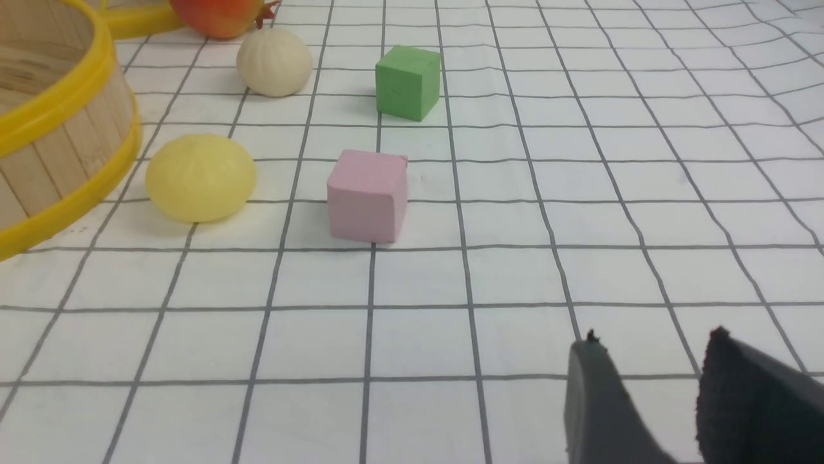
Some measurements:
The yellow bun, compared to the basket at 69,120, appears on the right side in the image.
Since the pink cube at 367,178 won't move, the yellow bun must go to the right in the image to meet it.
